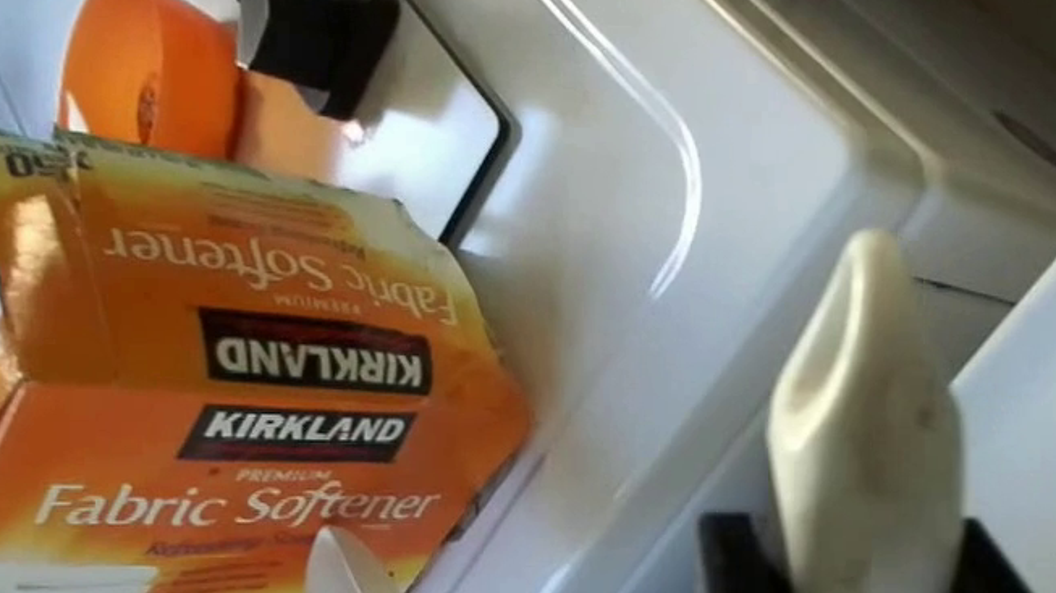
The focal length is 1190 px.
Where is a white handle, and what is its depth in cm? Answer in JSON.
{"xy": [862, 495], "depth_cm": 14.7}
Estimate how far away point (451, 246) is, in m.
0.483
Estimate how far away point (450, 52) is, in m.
0.484
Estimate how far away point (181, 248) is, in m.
0.352
